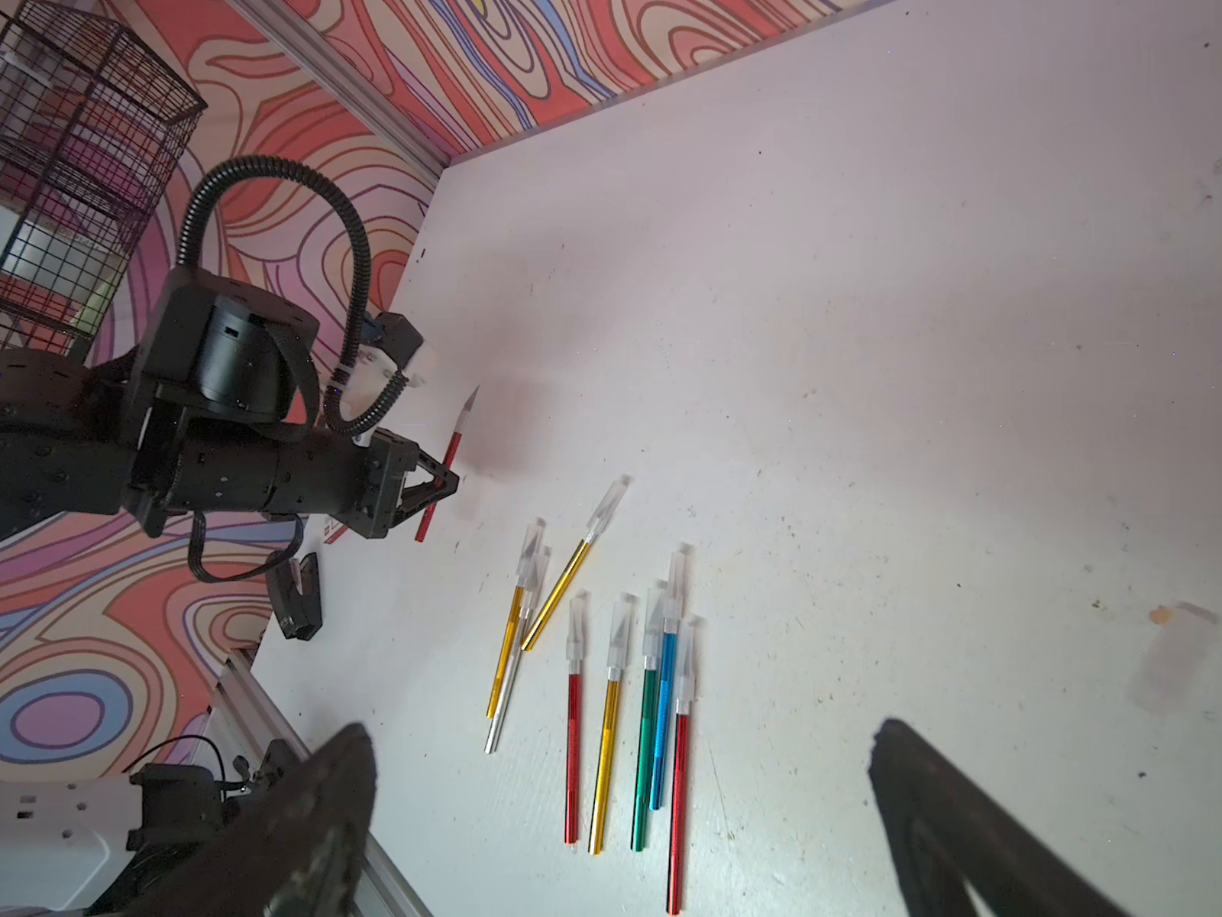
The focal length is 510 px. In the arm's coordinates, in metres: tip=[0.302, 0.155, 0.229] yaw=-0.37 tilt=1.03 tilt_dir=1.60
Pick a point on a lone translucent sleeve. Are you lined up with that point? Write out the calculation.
Lone translucent sleeve: at (1175, 659)
Spot straight below the gripper: (861, 733)
Gap right in the image: about 0.125 m
Gap up in the image: about 0.028 m
Image right, in the arm's axes = (cos(yaw), sin(yaw)) = (cos(-0.37), sin(-0.37)) = (0.932, -0.362)
Image up, in the arm's axes = (-sin(yaw), cos(yaw)) = (0.362, 0.932)
Move = gap right * image right + gap up * image up = 0.125 * (0.932, -0.362) + 0.028 * (0.362, 0.932) = (0.127, -0.019) m
Target = tip + move = (0.302, 0.155) + (0.127, -0.019) = (0.429, 0.136) m
Length of the move = sqrt(0.127^2 + (-0.019)^2) = 0.128 m
Lined up (within 0.02 m)? 0.128 >= 0.02, so no
